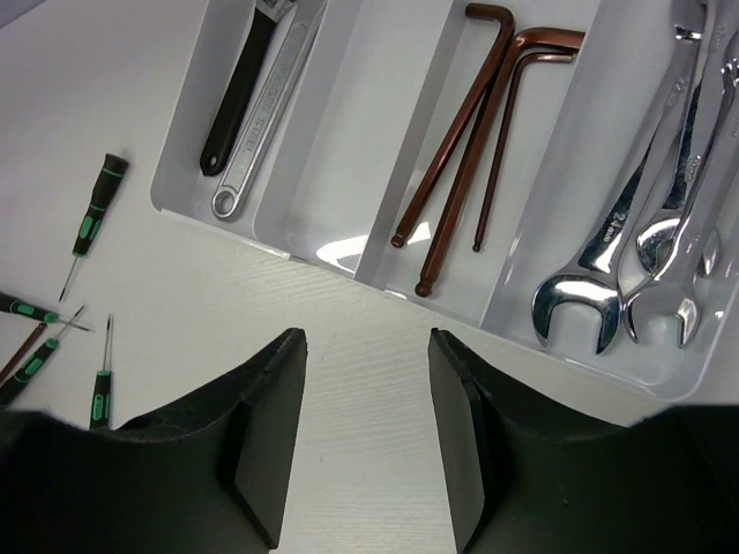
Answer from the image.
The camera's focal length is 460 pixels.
- closest to cam between the black-handled adjustable wrench at pixel [239, 100] and point [554, 253]?
- point [554, 253]
